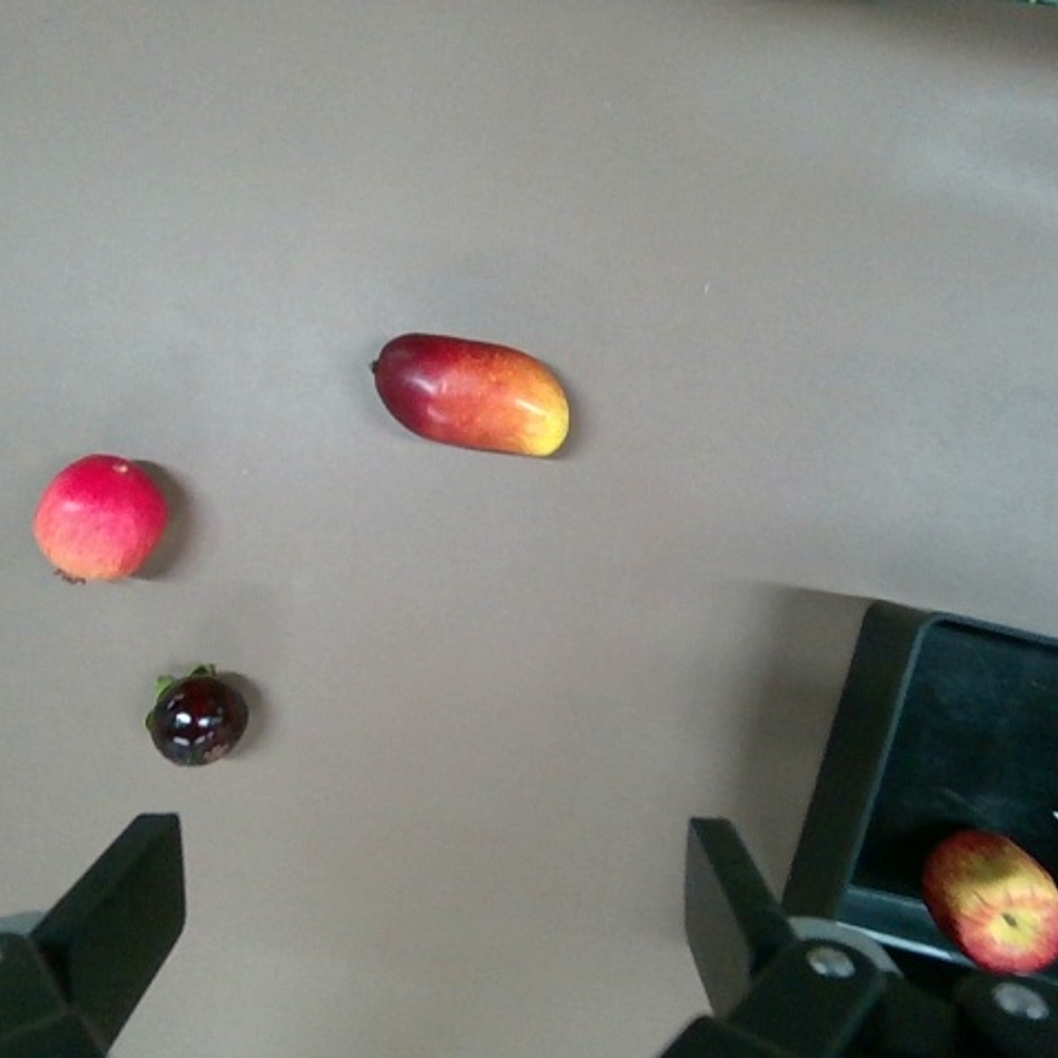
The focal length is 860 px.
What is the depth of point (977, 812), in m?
0.548
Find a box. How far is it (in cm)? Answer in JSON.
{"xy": [981, 726], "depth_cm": 54.2}
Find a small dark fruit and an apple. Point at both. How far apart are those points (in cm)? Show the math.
Small dark fruit: at (199, 717), depth ≈ 54.6 cm
Apple: at (992, 898), depth ≈ 48.5 cm
Offset in the image plane ≈ 48.3 cm
Depth offset = 54.6 - 48.5 = 6.1 cm
Straight-line distance = √(offset in the image plane² + depth offset²) = √(48.3² + 6.1²) = 48.7 cm
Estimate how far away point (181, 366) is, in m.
0.570
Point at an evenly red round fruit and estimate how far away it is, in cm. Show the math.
Location: (100, 519)
Opposite edges: (54, 564), (144, 474)
Size in the image = √((144 - 54)² + (564 - 474)²) = 127 px
Real size ≈ 7.8 cm
Distance = focal length × real size / size in the image = 860 × 7.8 / 127 = 52.8 cm
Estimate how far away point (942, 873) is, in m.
0.511
